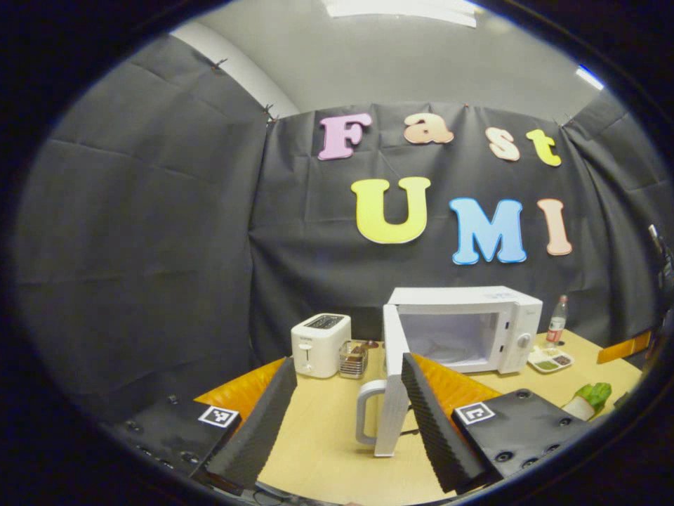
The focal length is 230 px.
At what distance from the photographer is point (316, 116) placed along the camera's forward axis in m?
1.154

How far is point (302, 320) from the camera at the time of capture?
1001 millimetres

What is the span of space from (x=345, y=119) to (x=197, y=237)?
106.0cm

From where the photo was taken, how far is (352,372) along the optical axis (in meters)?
0.580

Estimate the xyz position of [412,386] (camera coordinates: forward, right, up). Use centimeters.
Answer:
(10.2, 4.3, -8.7)

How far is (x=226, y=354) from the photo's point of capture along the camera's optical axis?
0.777 metres

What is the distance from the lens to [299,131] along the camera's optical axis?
1.132m

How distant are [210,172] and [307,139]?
0.582 m

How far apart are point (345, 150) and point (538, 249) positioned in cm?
111.4

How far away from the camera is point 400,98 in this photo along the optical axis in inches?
79.85

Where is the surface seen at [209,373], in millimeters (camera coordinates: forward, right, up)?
(668, -516, -540)

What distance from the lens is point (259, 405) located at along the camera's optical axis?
0.076 meters

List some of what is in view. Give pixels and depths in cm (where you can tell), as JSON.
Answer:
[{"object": "door", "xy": [395, 393]}, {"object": "sandwich", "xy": [590, 397]}, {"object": "wire rack", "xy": [353, 360]}, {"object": "white toaster", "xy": [321, 344], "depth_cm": 57.5}]

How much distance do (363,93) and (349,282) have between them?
260.5 centimetres

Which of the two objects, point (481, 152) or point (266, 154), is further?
point (266, 154)

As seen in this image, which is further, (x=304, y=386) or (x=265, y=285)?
(x=265, y=285)

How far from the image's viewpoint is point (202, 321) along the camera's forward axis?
71.0cm

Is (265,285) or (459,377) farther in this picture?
(265,285)
